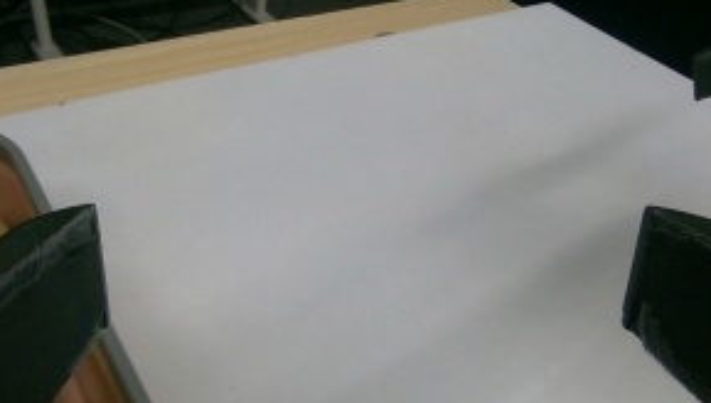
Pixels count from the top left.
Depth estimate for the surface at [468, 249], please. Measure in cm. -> The camera is 35.1 centimeters from the surface at [468, 249].
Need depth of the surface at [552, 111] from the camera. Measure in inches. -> I'd say 19.5 inches.
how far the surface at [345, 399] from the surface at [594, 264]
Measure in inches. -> My estimate is 7.9 inches.
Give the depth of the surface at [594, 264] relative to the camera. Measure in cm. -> 36.4 centimeters from the camera.
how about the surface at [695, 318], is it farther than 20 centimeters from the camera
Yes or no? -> No.
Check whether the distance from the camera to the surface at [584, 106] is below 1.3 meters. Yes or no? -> Yes.
